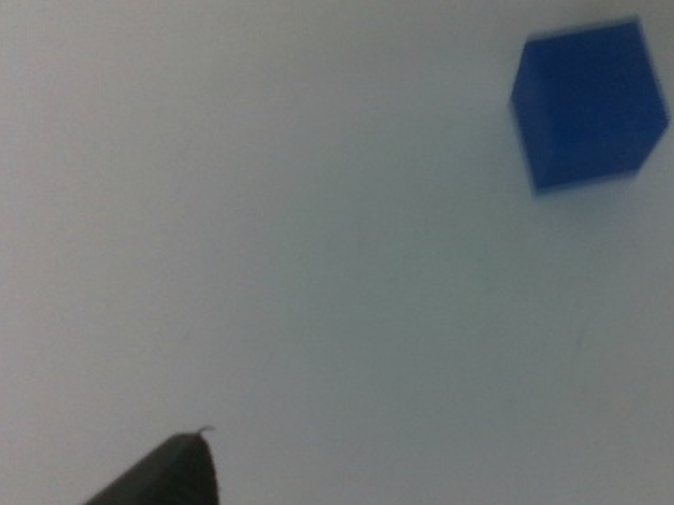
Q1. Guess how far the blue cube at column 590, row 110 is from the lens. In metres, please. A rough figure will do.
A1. Approx. 0.34 metres

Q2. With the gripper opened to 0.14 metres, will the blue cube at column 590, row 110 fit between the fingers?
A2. Yes

